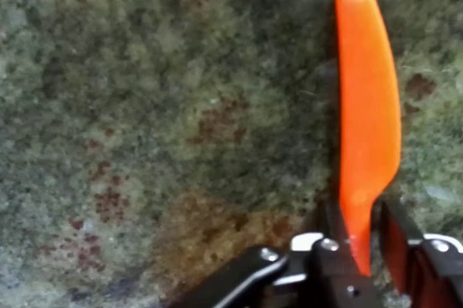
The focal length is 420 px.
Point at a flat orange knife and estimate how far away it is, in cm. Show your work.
Pixel: (369, 115)
Opposite edges: (340, 126), (401, 125)
Apparent size = √((401 − 340)² + (126 − 125)²) = 61 px
True size ≈ 2.2 cm
Distance = focal length × true size ÷ apparent size = 420 × 2.2 ÷ 61 = 15.1 cm
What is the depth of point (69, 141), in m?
0.151
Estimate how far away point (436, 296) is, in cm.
10.8
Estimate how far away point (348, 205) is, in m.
0.164
